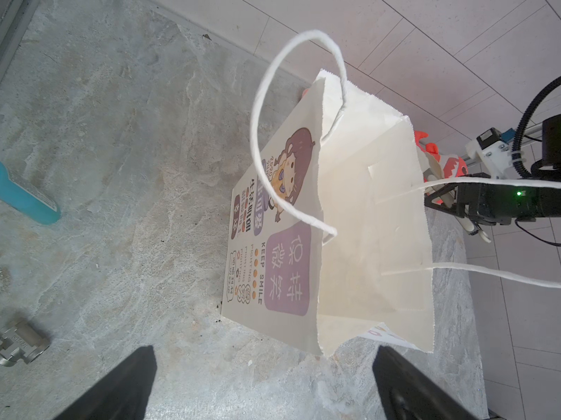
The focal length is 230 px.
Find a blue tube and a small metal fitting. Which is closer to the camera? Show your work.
Blue tube: at (20, 196), depth: about 23.5 cm
Small metal fitting: at (22, 344), depth: about 26.3 cm
Comparison: 23.5 < 26.3
Closer: blue tube
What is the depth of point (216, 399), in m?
0.356
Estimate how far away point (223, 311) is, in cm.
37.2
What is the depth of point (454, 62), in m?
0.553
